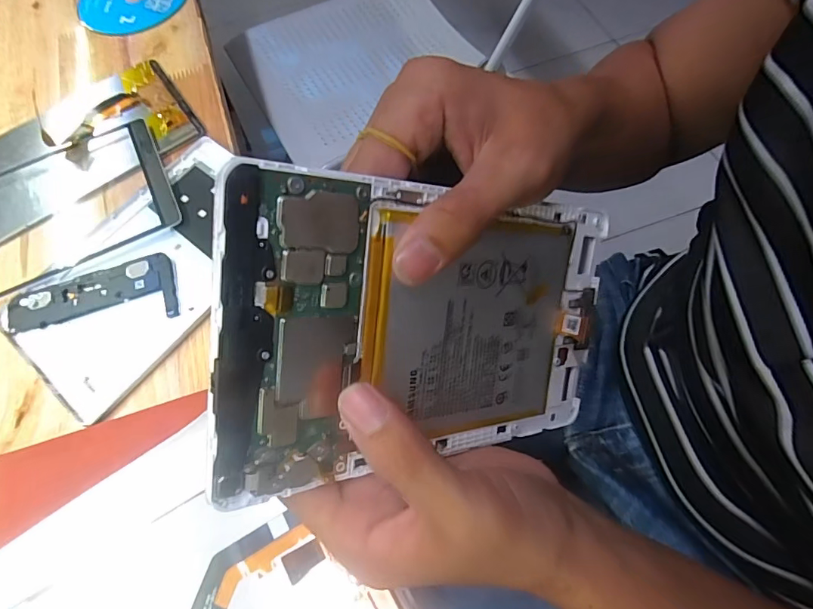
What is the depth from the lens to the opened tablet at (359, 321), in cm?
20.4
